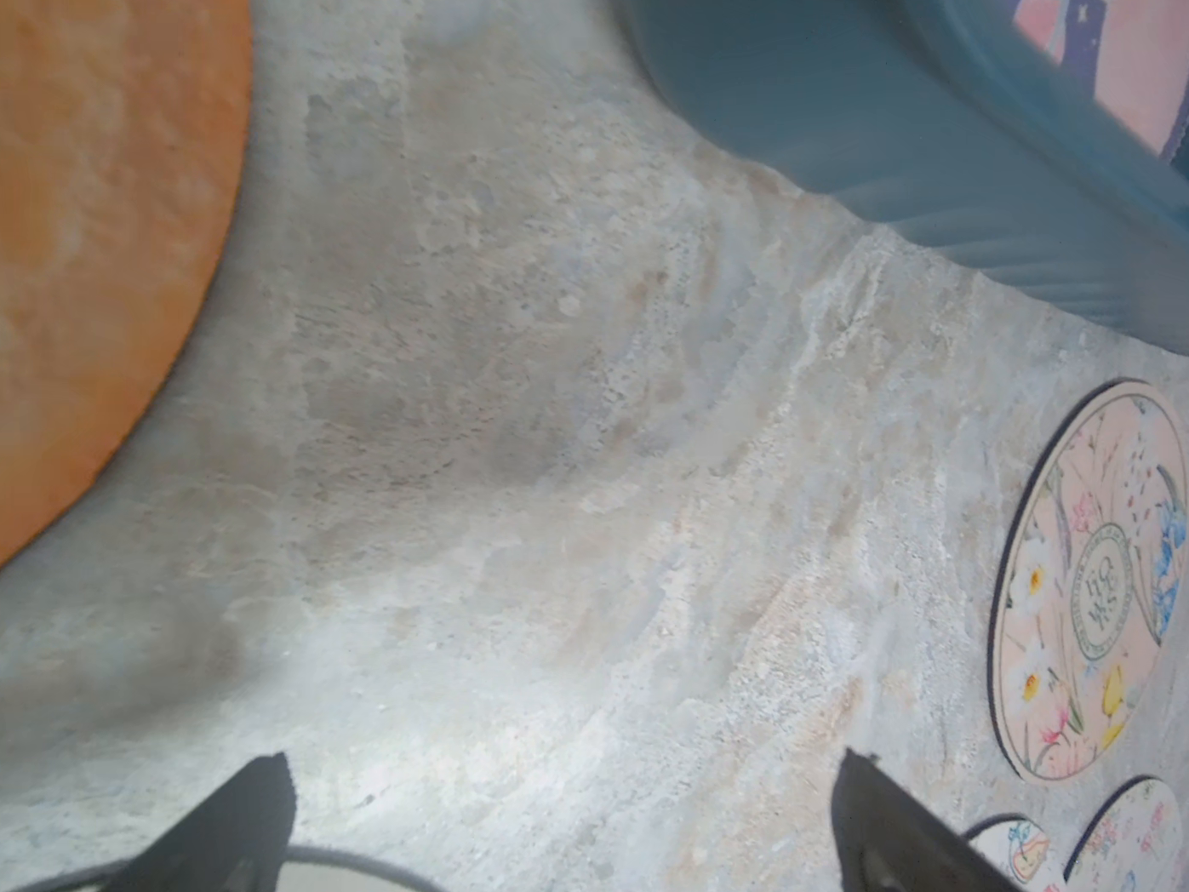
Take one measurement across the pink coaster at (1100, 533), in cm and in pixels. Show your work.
Actual span ≈ 17.5 cm
Edge pixels: (1046, 781), (1134, 381)
Apparent span = √((1134 - 1046)² + (781 - 381)²) = 410 px
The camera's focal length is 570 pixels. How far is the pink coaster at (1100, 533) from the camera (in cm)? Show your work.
Distance from the camera = focal length × actual span / apparent span = 570 × 17.5 / 410 = 24.3 cm
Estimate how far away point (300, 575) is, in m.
0.111
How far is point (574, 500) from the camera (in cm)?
13.5
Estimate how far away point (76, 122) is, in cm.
8.5
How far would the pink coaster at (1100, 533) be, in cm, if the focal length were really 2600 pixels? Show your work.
Distance from the camera = focal length × actual span / apparent span = 2600 × 17.5 / 410 = 111.0 cm
